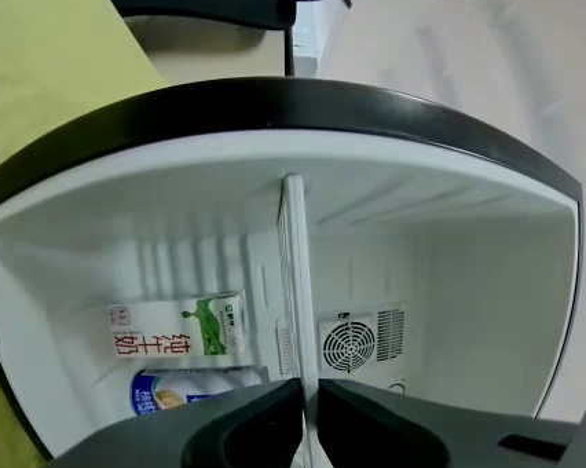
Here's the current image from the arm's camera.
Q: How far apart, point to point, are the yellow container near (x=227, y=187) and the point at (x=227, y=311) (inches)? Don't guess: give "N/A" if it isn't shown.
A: N/A
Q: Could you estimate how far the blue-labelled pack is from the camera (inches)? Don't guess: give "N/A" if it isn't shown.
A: approx. 5.3 inches
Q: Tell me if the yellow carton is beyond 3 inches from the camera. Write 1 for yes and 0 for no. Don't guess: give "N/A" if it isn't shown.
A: N/A
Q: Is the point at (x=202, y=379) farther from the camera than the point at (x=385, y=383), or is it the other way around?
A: the point at (x=385, y=383)
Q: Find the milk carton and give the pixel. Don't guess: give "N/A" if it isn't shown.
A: (x=175, y=326)
